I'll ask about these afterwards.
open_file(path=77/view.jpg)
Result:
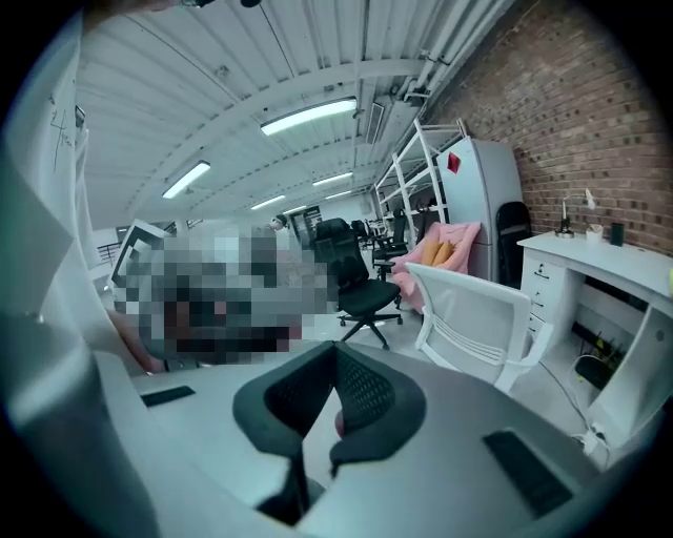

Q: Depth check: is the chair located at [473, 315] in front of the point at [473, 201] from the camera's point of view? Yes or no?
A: Yes
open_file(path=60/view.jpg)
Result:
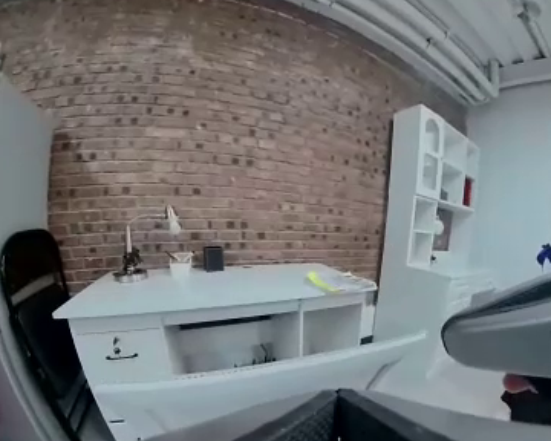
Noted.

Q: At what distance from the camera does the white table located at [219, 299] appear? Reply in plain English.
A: Along the camera's viewing axis, the white table located at [219, 299] is 80 cm out.
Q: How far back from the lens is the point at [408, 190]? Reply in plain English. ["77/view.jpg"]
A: In camera coordinates, the point at [408, 190] has a depth of 237 cm.
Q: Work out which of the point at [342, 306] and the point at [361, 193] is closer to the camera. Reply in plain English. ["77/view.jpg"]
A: Looking at the point at [342, 306] and the point at [361, 193], what sits nearer the lens is the point at [342, 306].
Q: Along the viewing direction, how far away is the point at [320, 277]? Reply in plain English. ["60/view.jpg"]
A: The point at [320, 277] has a depth from the camera of 94 cm.
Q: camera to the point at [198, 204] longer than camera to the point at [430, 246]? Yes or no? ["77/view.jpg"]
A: Yes
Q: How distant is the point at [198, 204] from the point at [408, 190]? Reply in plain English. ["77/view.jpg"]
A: The vector from the point at [408, 190] to the point at [198, 204] has a length of 512 cm.
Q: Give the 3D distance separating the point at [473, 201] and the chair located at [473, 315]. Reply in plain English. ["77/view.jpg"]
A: Straight-line distance, the point at [473, 201] to the chair located at [473, 315]: 113 cm.
